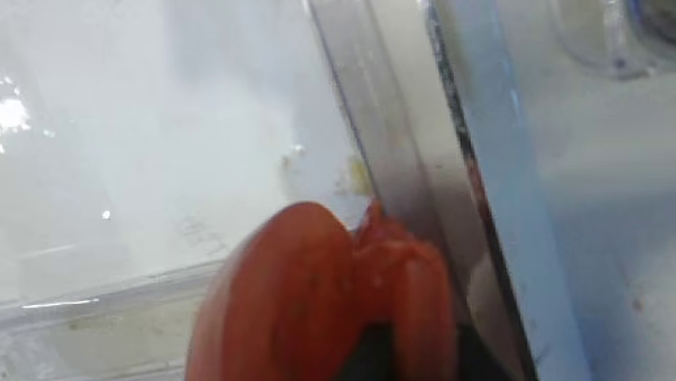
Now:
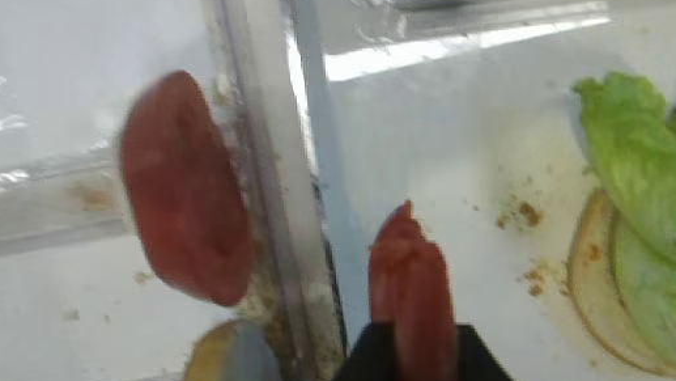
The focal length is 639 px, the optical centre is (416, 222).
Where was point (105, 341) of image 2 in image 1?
out of view
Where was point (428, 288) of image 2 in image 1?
moved
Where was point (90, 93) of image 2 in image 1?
[196, 188]
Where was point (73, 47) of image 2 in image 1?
[164, 125]
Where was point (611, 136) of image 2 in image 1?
out of view
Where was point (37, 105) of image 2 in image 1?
[136, 207]
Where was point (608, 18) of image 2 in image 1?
out of view
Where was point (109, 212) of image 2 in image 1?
hidden
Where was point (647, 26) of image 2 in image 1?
out of view
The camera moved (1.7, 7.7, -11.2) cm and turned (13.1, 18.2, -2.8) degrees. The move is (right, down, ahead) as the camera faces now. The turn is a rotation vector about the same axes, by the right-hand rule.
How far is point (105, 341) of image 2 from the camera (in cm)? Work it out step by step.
Same point in image 1: out of view, so can't triangulate
Depth ~ 27.6 cm
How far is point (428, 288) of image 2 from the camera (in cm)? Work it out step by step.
Same point in image 1: it moved, so can't triangulate
Depth ~ 10.2 cm
